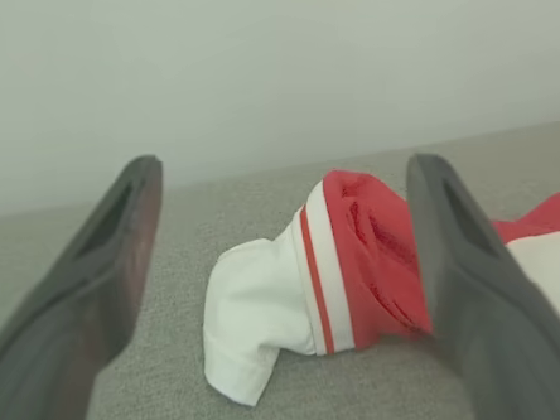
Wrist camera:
Of the surface at column 409, row 140 and the surface at column 352, row 384, nearest the camera position is the surface at column 352, row 384.
Of the surface at column 154, row 387 and the surface at column 464, row 326, nearest the camera position is the surface at column 464, row 326.
Of the surface at column 531, row 246 and the surface at column 275, row 70, nearest the camera position is the surface at column 531, row 246.
The distance from the camera to the surface at column 280, row 141 is 61.3 centimeters.
Taking depth into account, the surface at column 154, row 387 and the surface at column 464, row 326 are 22.0 centimeters apart.
A string stretched from the surface at column 409, row 140 to the surface at column 275, row 70 would measure 17.2 centimeters.
As the crow flies, the surface at column 280, row 141 to the surface at column 352, row 384 is 36.4 centimeters.
